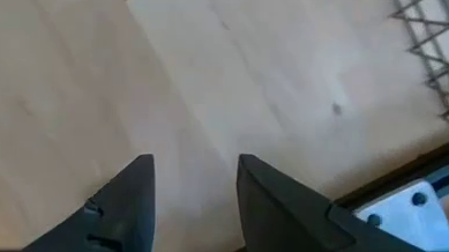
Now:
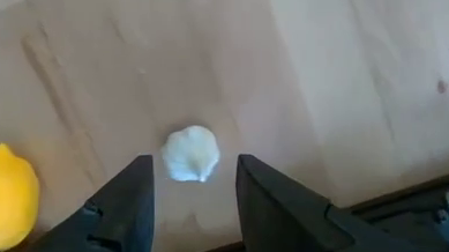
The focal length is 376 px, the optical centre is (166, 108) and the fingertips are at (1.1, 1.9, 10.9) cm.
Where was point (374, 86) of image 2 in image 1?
[276, 120]
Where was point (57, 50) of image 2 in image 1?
out of view
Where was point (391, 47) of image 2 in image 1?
[283, 82]
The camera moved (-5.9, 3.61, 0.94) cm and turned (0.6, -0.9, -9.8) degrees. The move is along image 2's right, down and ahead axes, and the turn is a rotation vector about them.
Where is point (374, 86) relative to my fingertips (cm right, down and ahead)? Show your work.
Same point in image 1: (276, 120)
Lens distortion: small
With the camera's turn undone = (276, 120) rotated by (-0.6, 0.9, 9.8) degrees = (278, 143)
Shift in x = 278 − 374 = -96 px
Pixels from centre = 278 − 166 = 112 px
Depth = (focal length × move right − pixels from centre × move ahead) ÷ shift = (376 × (-5.9) − 112 × 0.94) ÷ (-96) = (-2218.4 − 105.28) ÷ (-96) = -2323.68 ÷ (-96) = 24.2 cm
Right of the camera = (x − centre x) × depth ÷ focal length = (374 − 166) × 24.2 ÷ 376 = 13.4 cm
Down from the camera = (y − centre y) × depth ÷ focal length = (86 − 108) × 24.2 ÷ 376 = -1.4 cm
Offset = (right, down, depth) − fingertips = (13.4, -1.4, 24.2) − (1.1, 1.9, 10.9) = (12.3, -3.3, 13.3) cm
Between the fingers? no
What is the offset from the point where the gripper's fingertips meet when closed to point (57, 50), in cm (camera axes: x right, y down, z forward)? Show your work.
Same point in image 1: out of view, so can't triangulate
Depth ≈ 25.1 cm
Right of the camera = (x − centre x) × depth ÷ focal length = (57 − 166) × 25.1 ÷ 376 = -7.3 cm
Down from the camera = (y − centre y) × depth ÷ focal length = (50 − 108) × 25.1 ÷ 376 = -3.9 cm
Offset = (right, down, depth) − fingertips = (-7.3, -3.9, 25.1) − (1.1, 1.9, 10.9) = (-8.4, -5.8, 14.2) cm
Between the fingers? no
